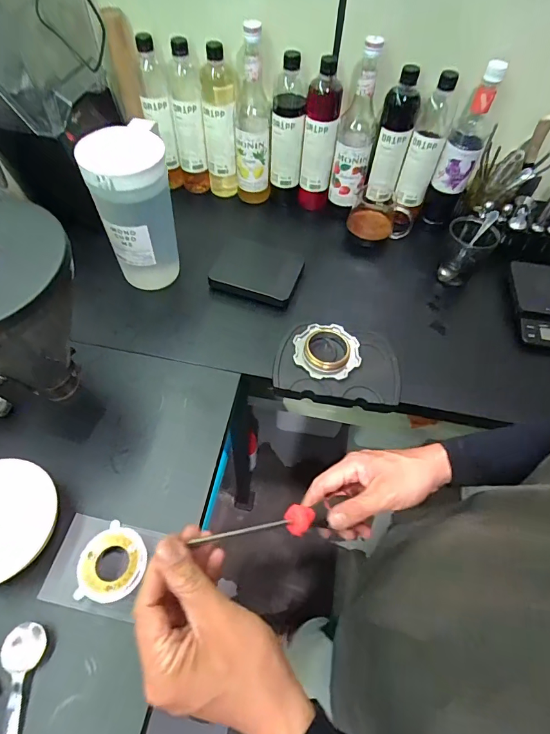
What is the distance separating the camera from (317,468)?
152.9cm

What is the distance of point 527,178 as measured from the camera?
0.779 m

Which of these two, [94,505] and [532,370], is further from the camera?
[532,370]

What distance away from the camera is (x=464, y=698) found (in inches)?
9.83

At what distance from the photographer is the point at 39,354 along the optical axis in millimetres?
584

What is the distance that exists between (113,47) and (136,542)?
79.7 cm

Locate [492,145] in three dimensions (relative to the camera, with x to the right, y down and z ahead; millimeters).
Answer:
(400, -407, 731)

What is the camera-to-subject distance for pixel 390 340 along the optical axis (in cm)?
71.2

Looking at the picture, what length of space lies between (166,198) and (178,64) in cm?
26.4

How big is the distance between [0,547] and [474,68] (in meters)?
0.951

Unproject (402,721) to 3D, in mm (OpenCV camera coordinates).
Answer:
(105, 290, 326)

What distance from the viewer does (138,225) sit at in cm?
61.9

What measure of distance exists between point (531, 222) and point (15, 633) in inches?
41.42

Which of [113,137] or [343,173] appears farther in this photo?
[343,173]

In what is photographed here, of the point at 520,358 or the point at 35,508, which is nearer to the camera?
the point at 35,508

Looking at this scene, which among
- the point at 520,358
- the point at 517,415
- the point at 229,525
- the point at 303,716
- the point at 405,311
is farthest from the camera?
the point at 229,525

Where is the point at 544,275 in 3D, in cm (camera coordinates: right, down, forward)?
(55.3, -18.8, 81.5)

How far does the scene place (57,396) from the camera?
61.1 cm

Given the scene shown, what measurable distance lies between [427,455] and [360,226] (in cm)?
57.6

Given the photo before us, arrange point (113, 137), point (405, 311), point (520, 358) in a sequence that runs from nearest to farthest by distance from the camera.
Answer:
point (113, 137) < point (520, 358) < point (405, 311)

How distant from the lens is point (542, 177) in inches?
30.57

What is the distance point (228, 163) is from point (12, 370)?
56.7 centimetres

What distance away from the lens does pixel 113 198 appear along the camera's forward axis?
565 millimetres
